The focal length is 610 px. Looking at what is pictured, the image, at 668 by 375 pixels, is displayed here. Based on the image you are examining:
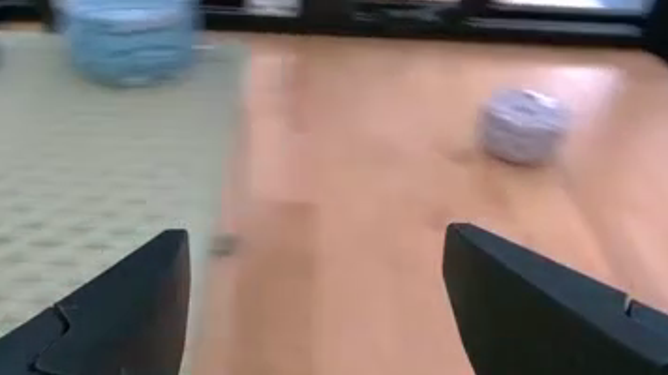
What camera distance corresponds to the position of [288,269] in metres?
0.386

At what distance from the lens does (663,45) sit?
0.686m

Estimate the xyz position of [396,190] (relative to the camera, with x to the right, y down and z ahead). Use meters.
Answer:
(0.045, 0.001, 0.460)

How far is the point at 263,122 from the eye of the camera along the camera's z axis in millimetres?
514

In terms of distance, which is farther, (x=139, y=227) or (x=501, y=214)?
(x=501, y=214)

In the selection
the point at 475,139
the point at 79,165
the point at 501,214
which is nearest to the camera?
the point at 79,165

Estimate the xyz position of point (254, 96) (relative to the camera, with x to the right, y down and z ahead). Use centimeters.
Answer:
(-7.3, -8.3, 54.6)

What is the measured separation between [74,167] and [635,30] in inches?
25.78

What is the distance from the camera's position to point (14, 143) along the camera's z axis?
232 mm

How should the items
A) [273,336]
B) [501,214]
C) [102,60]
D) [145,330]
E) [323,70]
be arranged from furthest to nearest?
[323,70] > [501,214] > [273,336] > [102,60] > [145,330]

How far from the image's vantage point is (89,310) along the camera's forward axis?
0.071m

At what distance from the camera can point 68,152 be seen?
0.759ft

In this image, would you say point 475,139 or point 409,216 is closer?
point 409,216

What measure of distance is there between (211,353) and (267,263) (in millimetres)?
74

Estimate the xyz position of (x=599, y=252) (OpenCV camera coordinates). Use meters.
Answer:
(0.174, 0.042, 0.431)

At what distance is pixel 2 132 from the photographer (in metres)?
0.237

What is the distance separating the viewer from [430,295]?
15.06 inches

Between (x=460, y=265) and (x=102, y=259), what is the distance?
0.424 feet

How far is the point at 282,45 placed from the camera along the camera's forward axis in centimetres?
63.1

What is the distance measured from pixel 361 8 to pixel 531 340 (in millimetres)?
637

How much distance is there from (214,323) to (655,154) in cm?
39.4

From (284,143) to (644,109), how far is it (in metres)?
0.342
